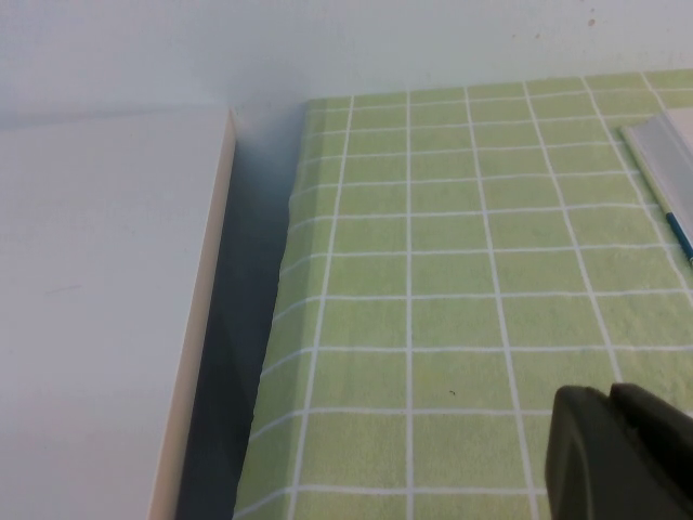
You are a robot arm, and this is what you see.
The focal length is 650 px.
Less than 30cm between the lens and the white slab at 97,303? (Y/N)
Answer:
N
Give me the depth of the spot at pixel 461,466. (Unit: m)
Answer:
0.279m
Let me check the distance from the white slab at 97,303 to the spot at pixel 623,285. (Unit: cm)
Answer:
31.1cm
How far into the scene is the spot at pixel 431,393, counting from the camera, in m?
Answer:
0.307m
